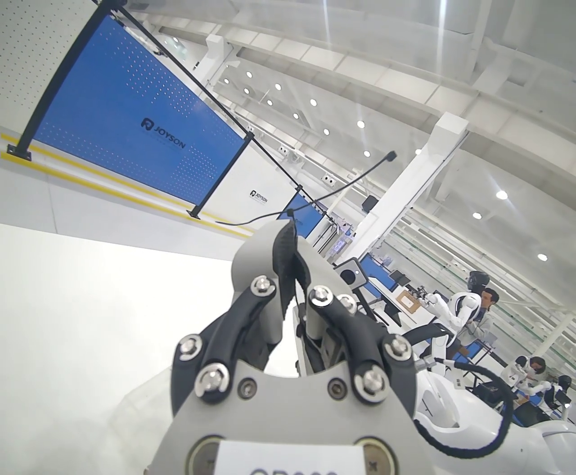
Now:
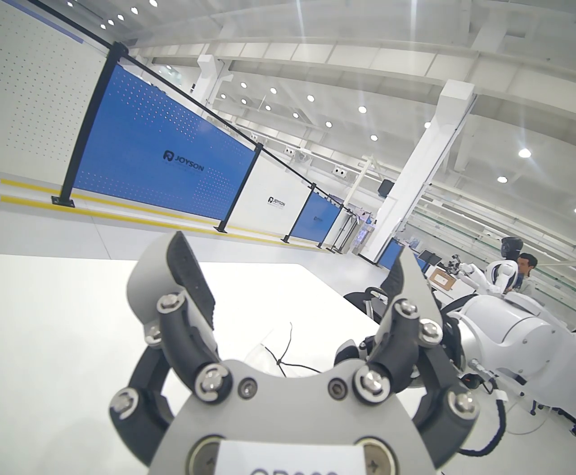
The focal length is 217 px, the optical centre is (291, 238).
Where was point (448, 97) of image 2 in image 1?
[442, 129]
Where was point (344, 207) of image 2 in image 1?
[326, 214]
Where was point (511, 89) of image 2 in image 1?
[503, 132]
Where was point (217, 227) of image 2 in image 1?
[190, 212]
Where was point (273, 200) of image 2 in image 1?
[255, 194]
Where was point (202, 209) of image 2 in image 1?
[178, 190]
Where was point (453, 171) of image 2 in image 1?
[434, 199]
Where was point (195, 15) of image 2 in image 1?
out of view
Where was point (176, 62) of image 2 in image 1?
[183, 36]
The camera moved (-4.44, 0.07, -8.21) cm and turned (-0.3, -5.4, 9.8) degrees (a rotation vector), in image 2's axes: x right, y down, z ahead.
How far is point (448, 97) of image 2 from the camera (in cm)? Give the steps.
In image 1: (442, 129)
Lens distortion: too large to triangulate
Depth ~ 336.3 cm
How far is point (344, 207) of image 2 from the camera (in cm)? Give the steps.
In image 1: (326, 214)
Lens distortion: small
Corrected for the turn = (326, 214) rotated by (0.3, 5.4, -9.8) degrees = (342, 205)
Disparity in x = 342 - 344 = -2 px, too small to triangulate
Depth ~ 469.8 cm
